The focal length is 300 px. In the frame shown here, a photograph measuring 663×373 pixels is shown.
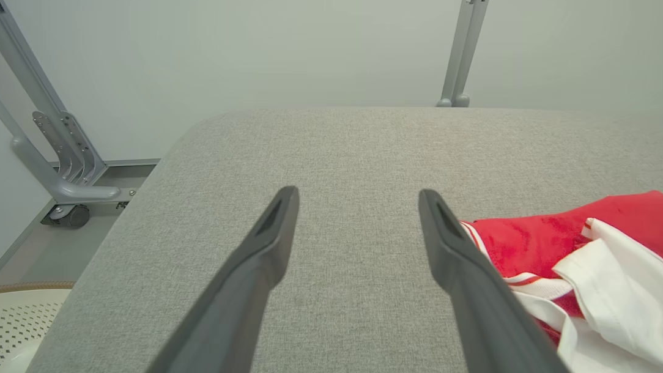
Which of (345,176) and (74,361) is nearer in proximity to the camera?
(74,361)

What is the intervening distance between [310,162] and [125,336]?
0.763 ft

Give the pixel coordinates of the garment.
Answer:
(627, 229)

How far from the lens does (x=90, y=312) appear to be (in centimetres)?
24.9

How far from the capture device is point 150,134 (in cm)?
80.5

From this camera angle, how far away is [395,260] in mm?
256

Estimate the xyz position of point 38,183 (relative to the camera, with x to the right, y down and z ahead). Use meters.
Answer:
(-0.686, -0.006, 0.703)

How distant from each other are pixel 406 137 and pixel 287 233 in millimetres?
334

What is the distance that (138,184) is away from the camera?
878mm

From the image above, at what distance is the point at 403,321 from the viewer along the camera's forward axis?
8.73 inches

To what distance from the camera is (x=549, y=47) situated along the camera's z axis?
671 millimetres

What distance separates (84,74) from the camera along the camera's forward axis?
0.692m

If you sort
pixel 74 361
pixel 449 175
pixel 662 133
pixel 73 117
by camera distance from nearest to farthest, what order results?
pixel 74 361, pixel 449 175, pixel 662 133, pixel 73 117

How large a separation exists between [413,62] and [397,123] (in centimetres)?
34.3

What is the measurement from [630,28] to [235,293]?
101.4 centimetres

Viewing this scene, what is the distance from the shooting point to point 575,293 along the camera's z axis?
0.185 metres

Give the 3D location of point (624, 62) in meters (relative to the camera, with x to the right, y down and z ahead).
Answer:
(0.752, -0.320, 0.692)

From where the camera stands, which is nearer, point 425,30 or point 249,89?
point 425,30
